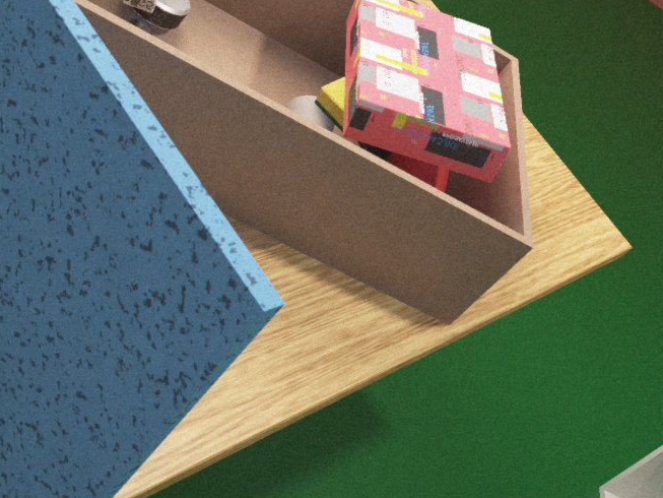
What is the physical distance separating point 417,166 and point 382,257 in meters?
0.168

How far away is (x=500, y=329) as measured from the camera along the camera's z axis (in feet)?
8.750

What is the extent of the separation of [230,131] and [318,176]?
0.369 feet

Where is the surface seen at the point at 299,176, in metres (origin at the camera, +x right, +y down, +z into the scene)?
(-0.037, -0.083, 1.213)

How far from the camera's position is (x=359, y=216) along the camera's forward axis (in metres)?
1.249

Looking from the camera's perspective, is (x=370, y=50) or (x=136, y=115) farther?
(x=370, y=50)

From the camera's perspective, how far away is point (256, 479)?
198.3 cm

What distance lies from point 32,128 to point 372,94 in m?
0.537

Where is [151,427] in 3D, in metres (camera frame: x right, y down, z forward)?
(-0.132, 0.131, 0.780)

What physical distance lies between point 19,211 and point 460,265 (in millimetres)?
612

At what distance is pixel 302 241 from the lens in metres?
1.284

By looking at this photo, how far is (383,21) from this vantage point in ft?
4.587

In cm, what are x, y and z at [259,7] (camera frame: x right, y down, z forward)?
(-10.2, -34.3, 151.0)

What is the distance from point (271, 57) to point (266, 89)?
0.077 metres

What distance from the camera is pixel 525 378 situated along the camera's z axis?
8.537 feet

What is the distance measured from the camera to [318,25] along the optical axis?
4.994ft

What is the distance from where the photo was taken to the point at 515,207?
1319 mm

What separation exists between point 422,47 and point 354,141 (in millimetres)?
181

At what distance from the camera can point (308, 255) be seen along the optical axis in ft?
4.264
